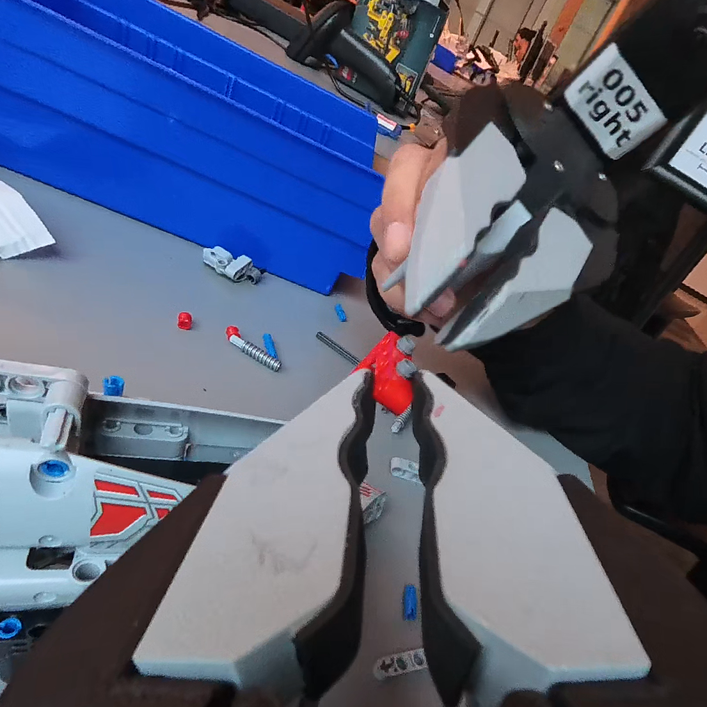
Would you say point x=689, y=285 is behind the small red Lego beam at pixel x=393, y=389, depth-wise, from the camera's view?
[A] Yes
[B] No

A

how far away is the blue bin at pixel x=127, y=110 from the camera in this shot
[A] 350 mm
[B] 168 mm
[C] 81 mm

A

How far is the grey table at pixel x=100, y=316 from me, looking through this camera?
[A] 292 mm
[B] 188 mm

A

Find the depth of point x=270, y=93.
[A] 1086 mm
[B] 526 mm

B

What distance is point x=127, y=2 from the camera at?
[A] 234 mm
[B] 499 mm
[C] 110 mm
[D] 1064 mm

B

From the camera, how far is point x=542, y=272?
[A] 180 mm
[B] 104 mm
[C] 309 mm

A

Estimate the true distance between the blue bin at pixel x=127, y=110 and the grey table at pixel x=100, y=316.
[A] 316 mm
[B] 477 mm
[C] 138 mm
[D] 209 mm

C

